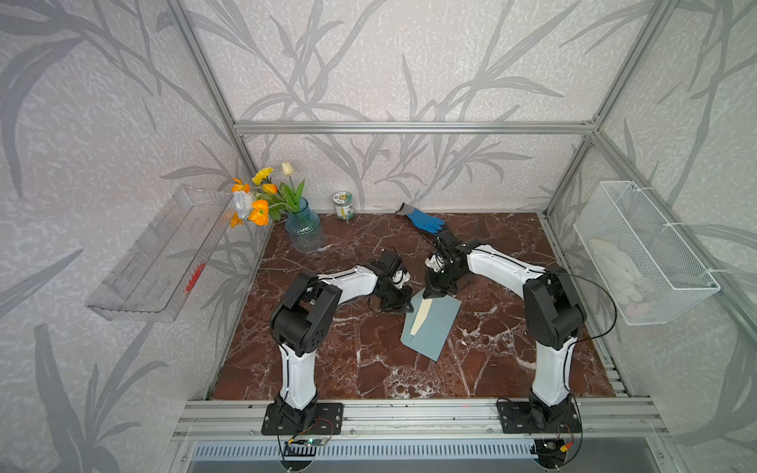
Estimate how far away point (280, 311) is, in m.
0.530
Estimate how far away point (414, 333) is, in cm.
89.8
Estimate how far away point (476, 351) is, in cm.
86.5
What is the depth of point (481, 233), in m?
1.171
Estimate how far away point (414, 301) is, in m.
0.955
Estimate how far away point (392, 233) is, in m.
1.165
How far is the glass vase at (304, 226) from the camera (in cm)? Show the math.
Edge pixels: (287, 231), (320, 222)
Real size ≈ 11.7 cm
Apparent size = √((320 - 287)² + (231 - 222)²) = 34 px
Focal length ≈ 290 px
Distance = focal length · real size / apparent size = 290 · 11.7 / 34 = 99.8 cm
